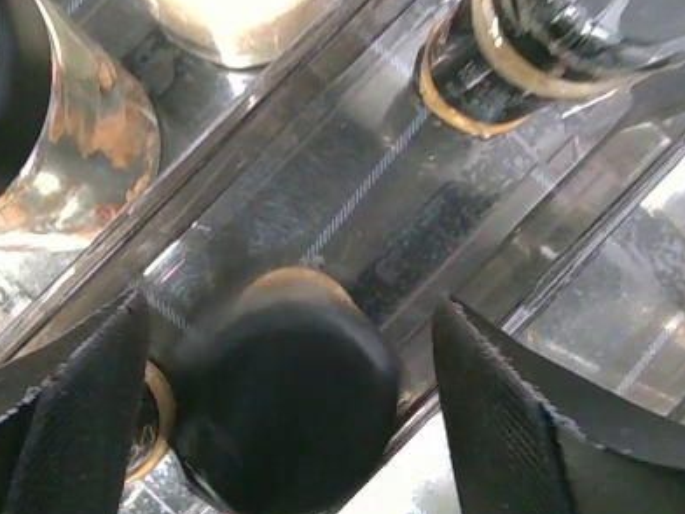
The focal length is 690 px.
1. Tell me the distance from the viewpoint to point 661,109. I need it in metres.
It's about 0.219 metres away.
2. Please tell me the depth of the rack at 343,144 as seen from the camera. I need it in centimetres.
Maybe 21.7 centimetres.
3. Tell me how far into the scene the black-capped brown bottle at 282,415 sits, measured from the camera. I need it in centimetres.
Looks like 10.9 centimetres.
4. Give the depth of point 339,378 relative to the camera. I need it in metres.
The camera is 0.111 metres from point 339,378.
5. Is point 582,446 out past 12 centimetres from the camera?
No.
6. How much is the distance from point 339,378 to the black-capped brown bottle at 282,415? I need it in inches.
Just about 0.4 inches.
